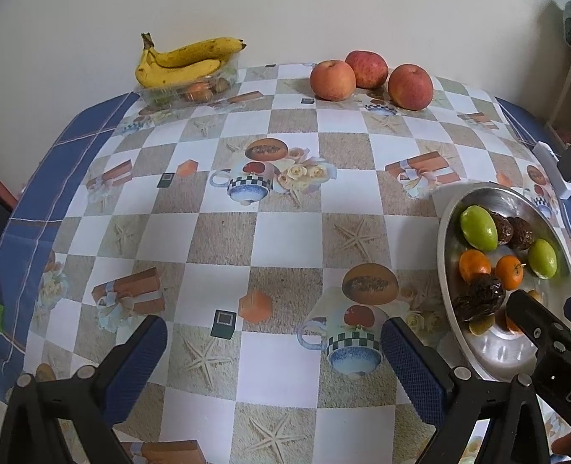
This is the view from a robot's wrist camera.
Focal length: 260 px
[request] Estimate how far from the lens the surface at [408, 212] is. Roughly is fine.
[reply] 25cm
[request] Depth reading at the surface at [473, 348]? Roughly is fine.
[reply] 17cm
[request] What's the distance from my viewpoint to the surface at [102, 188]? Roughly is fine.
[reply] 31cm
[request] Find the depth of the surface at [285, 340]. Roughly is fine.
[reply] 20cm
[request] please estimate depth for the surface at [134, 63]
Roughly is fine.
[reply] 43cm
[request] Which is nearer to the camera, would you say: the surface at [384, 377] or the surface at [238, 230]?
[reply] the surface at [384, 377]
